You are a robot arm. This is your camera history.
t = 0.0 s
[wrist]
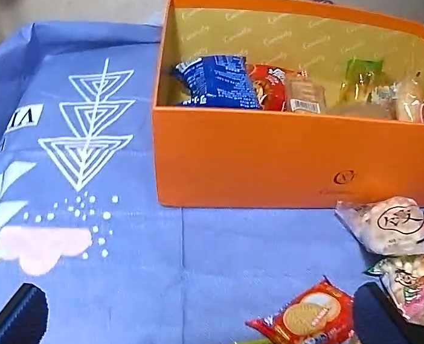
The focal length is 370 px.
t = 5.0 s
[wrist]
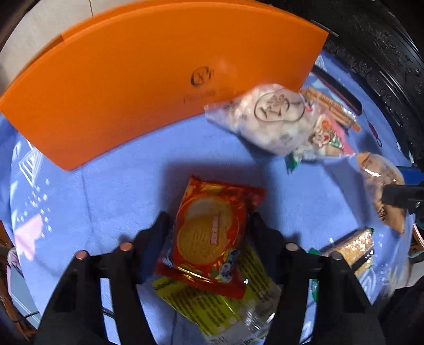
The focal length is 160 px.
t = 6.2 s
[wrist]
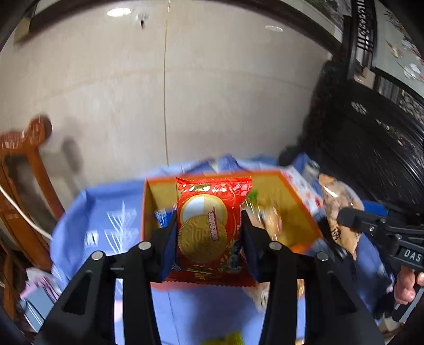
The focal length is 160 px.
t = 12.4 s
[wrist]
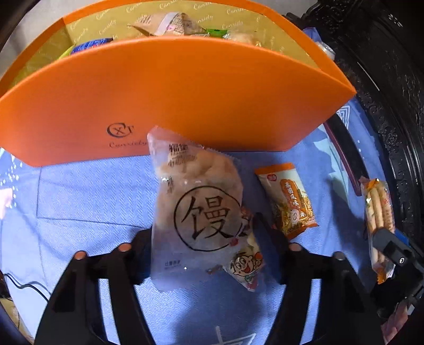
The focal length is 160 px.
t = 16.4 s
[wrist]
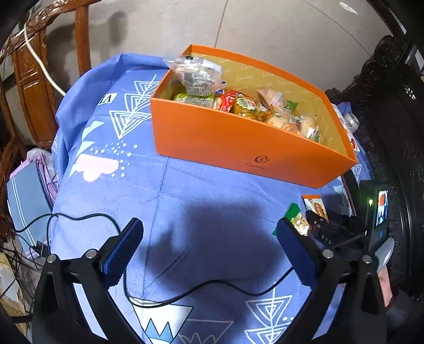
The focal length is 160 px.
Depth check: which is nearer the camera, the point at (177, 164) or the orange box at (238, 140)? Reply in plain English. Depth-wise, of the point at (177, 164) and the orange box at (238, 140), the nearer is the orange box at (238, 140).
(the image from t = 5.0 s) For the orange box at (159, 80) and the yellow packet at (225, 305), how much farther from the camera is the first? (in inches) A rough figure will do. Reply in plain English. Relative to the yellow packet at (225, 305), the orange box at (159, 80) is further back by 1 in.
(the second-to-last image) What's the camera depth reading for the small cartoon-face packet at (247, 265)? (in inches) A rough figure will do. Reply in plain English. The photo places the small cartoon-face packet at (247, 265) at a depth of 5 in.
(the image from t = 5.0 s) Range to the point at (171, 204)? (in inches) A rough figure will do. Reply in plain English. The point at (171, 204) has a depth from the camera of 5 in.
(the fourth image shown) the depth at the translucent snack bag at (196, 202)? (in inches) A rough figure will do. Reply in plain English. The camera depth at the translucent snack bag at (196, 202) is 4 in.
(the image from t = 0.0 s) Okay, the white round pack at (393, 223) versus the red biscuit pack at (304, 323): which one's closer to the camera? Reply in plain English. Of the white round pack at (393, 223) and the red biscuit pack at (304, 323), nearest the camera position is the red biscuit pack.
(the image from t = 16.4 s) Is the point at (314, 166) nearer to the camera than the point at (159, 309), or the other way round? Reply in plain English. Measured from the camera, the closer of the point at (159, 309) and the point at (314, 166) is the point at (159, 309).
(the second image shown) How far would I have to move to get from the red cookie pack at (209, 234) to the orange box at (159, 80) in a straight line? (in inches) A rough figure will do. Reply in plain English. A straight line from the red cookie pack at (209, 234) to the orange box at (159, 80) would be 4 in long.
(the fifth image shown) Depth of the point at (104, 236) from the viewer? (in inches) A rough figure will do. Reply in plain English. The point at (104, 236) is at a depth of 7 in.
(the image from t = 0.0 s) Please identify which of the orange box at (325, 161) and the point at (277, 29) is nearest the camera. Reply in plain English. Checking the orange box at (325, 161) against the point at (277, 29), the one with less depth is the orange box at (325, 161).
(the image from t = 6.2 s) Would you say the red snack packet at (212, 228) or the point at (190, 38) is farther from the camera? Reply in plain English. In terms of distance to the camera, between the red snack packet at (212, 228) and the point at (190, 38) the larger belongs to the point at (190, 38).
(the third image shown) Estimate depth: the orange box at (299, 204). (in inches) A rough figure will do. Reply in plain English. In camera coordinates, the orange box at (299, 204) has a depth of 13 in.
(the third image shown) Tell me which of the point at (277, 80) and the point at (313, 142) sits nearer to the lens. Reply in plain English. Comparing how far the point at (277, 80) and the point at (313, 142) are from the camera, the nearer is the point at (277, 80).
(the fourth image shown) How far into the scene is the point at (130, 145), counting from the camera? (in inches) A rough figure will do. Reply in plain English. The depth of the point at (130, 145) is 5 in.
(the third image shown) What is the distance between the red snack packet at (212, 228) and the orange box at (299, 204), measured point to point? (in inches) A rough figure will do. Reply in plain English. The direct distance between the red snack packet at (212, 228) and the orange box at (299, 204) works out to 12 in.
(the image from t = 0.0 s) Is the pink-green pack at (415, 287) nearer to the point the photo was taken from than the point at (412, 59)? yes
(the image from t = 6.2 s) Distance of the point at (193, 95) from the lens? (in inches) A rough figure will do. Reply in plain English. From where the picture was taken, the point at (193, 95) is about 15 in away.
